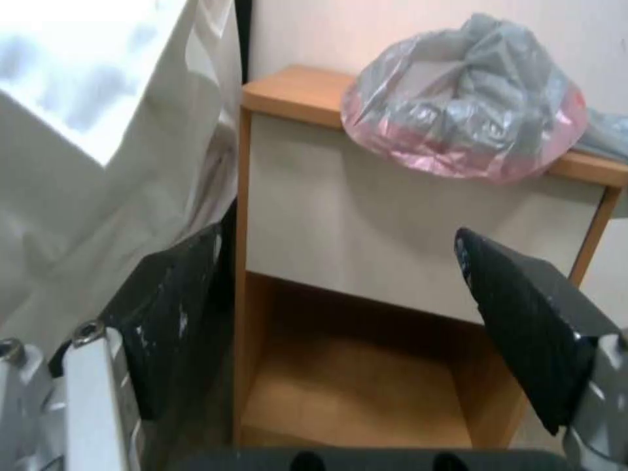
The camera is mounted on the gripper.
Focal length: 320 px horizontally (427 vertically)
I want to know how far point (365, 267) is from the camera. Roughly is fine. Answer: 0.36 metres, roughly.
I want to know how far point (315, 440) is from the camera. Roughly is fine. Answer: 0.49 metres, roughly.
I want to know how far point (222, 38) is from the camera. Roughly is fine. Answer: 0.39 metres, roughly.
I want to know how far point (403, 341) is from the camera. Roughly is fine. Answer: 0.66 metres, roughly.
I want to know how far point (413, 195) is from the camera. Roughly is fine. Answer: 0.33 metres, roughly.
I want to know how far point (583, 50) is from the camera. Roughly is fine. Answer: 0.55 metres, roughly.
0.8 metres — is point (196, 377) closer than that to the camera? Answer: yes
